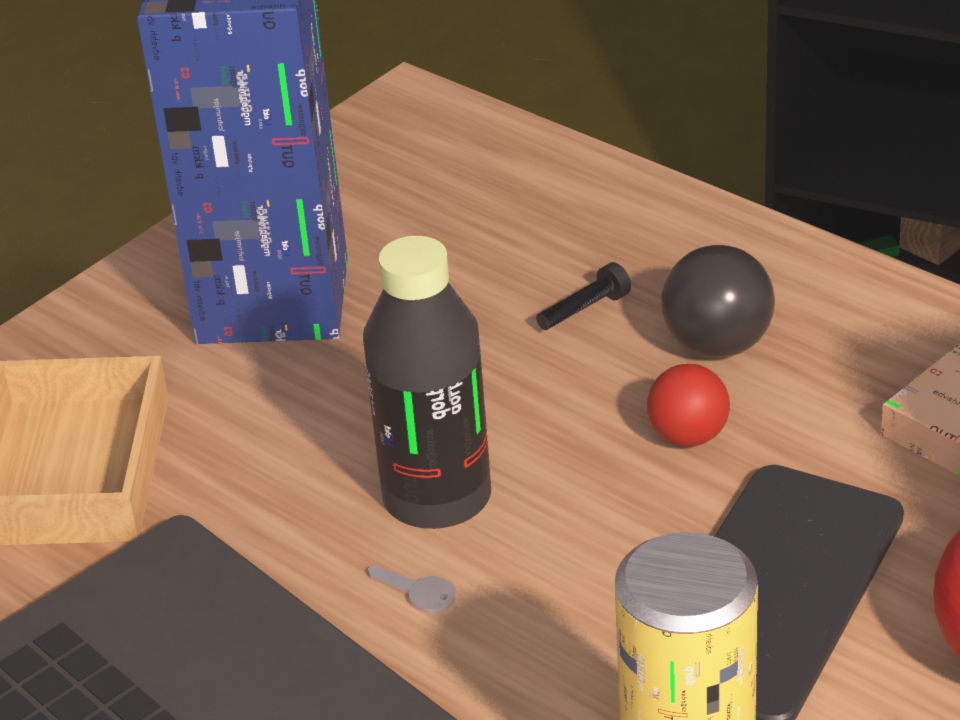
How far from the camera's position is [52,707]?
39.14 inches

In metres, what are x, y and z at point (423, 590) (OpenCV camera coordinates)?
(-0.026, 0.104, 1.049)

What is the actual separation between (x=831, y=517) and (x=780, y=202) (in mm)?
1303

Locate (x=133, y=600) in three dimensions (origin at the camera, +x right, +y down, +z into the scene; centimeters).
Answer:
(-15.6, 10.8, 104.4)

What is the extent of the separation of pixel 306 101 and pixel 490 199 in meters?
0.205

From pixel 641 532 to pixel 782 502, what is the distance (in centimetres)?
6.7

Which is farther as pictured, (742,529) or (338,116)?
(338,116)

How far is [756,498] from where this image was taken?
1.076m

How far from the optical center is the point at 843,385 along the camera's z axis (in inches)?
45.22

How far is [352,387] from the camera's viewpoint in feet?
3.845

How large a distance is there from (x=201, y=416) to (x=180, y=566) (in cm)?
12.2

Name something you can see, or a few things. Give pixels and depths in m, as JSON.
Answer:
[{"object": "key", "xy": [420, 590], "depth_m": 1.049}]

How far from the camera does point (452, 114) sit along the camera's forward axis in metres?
1.365

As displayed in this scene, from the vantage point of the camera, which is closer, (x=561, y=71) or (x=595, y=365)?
(x=595, y=365)

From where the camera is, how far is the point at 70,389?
116.8 cm

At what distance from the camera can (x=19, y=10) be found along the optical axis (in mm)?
3099

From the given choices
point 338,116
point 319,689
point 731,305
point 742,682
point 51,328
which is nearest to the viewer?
point 742,682

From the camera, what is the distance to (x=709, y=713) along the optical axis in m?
0.871
